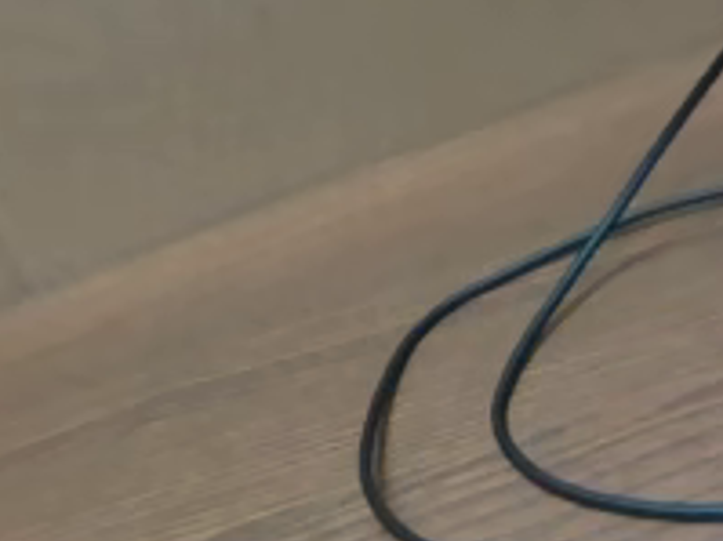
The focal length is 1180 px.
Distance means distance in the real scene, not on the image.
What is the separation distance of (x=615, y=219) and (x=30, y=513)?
25.7 cm

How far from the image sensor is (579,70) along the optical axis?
624 mm

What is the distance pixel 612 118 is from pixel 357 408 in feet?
0.708

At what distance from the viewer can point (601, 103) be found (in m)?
0.604

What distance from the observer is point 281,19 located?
59.8 centimetres

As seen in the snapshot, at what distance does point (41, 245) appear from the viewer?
63.5 centimetres

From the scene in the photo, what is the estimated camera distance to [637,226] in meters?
0.498

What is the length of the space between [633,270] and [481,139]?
16.3cm

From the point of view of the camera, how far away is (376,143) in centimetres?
63.0

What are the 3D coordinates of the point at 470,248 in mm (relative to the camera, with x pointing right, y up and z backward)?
(44, 10, -524)

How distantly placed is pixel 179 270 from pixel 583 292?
0.219 metres

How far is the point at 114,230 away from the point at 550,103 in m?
0.236

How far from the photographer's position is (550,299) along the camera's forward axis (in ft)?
1.505

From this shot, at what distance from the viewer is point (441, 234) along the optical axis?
1.787 ft

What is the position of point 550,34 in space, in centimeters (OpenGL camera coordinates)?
(9.1, 11.8, -61.5)

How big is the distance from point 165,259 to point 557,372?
25.8 centimetres

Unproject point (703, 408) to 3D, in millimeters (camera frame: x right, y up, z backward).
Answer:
(103, -43, -395)

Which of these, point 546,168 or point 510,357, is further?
point 546,168

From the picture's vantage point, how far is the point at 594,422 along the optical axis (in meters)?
0.405
